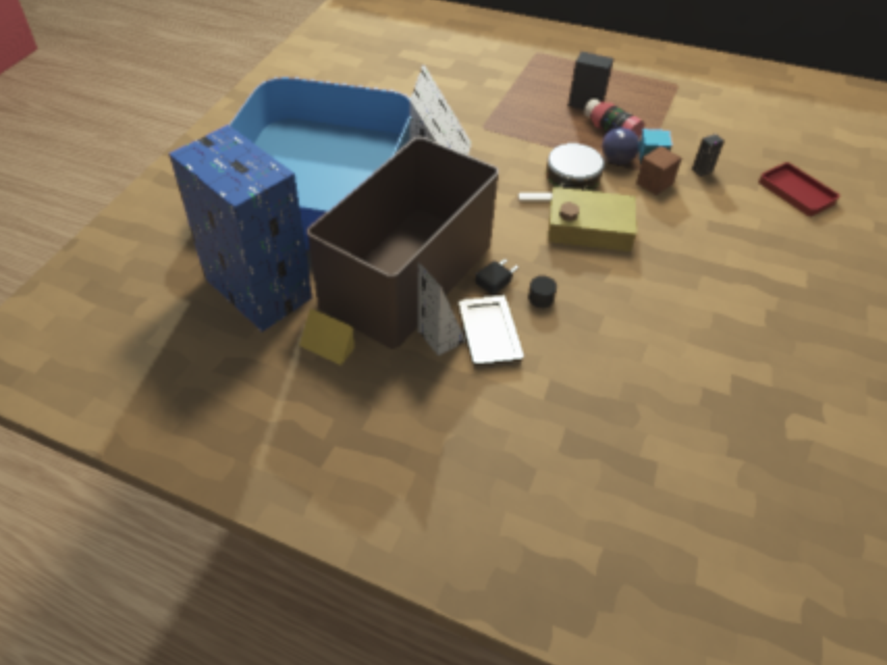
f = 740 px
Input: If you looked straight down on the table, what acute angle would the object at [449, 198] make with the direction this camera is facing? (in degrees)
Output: 31 degrees
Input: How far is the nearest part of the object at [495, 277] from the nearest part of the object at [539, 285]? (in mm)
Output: 28 millimeters
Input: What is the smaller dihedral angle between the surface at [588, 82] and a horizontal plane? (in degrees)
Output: 90 degrees
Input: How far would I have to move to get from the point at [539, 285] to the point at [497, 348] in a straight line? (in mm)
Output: 108 millimeters
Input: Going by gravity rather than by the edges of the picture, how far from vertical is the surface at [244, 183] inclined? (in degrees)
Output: 90 degrees
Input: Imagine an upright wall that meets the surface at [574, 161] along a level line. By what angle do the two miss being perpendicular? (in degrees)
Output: 0 degrees
